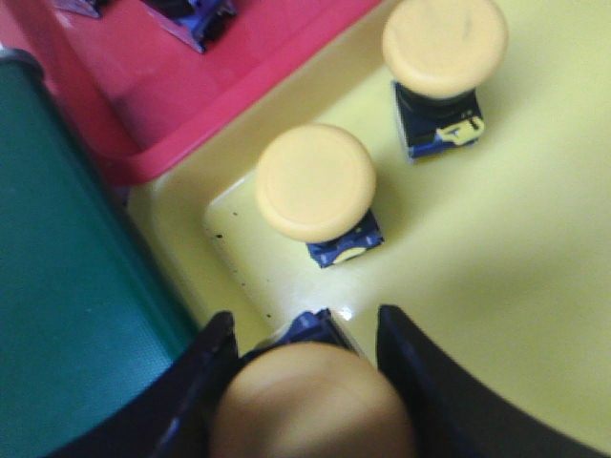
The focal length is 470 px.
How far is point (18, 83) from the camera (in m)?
0.190
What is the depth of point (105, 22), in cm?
27.1
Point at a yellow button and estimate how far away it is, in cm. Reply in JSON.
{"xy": [315, 186], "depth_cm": 14.5}
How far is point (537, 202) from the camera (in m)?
0.204
